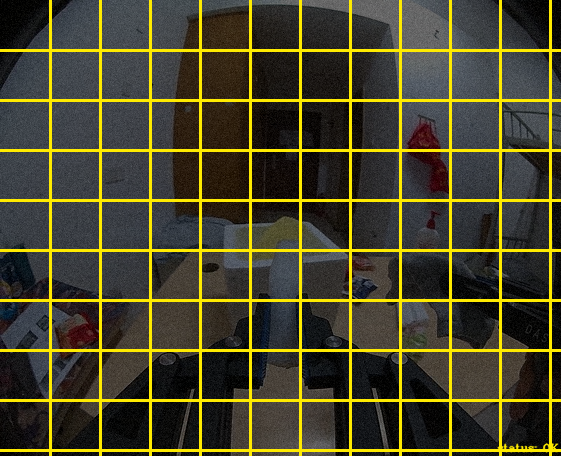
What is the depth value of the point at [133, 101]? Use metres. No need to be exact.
0.87m
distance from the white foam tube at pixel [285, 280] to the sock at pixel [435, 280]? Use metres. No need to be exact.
0.12m
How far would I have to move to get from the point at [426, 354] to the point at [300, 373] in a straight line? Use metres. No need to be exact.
0.24m
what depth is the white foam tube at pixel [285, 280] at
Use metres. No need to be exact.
0.13m
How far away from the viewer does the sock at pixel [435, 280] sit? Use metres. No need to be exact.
0.14m
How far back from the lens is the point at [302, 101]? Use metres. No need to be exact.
3.49m
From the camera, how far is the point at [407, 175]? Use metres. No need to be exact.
1.51m
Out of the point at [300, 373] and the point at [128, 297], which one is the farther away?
The point at [128, 297]
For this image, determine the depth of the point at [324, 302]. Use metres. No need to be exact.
0.32m
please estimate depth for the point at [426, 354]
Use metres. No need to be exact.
0.29m
